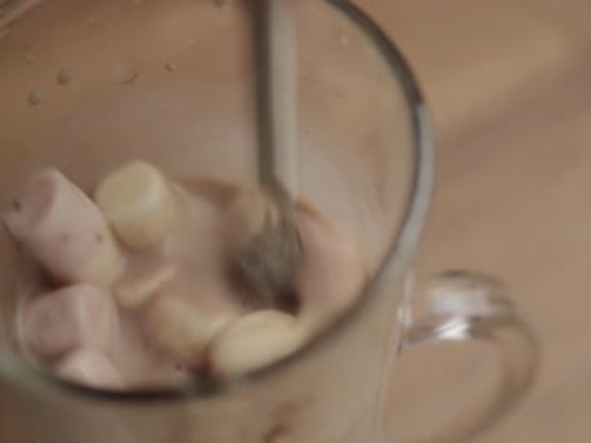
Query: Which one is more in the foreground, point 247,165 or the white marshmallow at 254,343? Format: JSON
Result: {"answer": "white marshmallow at 254,343"}
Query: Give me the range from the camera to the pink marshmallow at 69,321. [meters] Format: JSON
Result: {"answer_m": 0.377}
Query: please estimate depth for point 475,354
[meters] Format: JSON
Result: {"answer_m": 0.468}
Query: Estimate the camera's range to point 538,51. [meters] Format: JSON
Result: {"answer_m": 0.510}
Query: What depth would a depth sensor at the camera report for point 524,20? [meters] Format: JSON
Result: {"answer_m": 0.517}
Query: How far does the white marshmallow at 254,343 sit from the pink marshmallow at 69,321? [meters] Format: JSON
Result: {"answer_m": 0.041}
